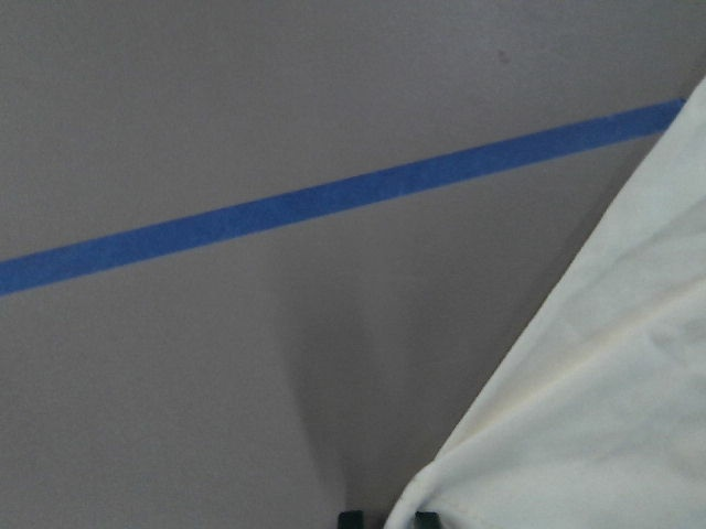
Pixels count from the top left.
| the surface at (416, 60) z-depth | 172 mm |
| the surface at (531, 88) depth from viewpoint | 176 mm |
| Distance (the surface at (531, 88), the surface at (322, 341)) | 111 mm |
| the surface at (322, 341) depth value | 161 mm |
| depth at the surface at (186, 31) | 165 mm |
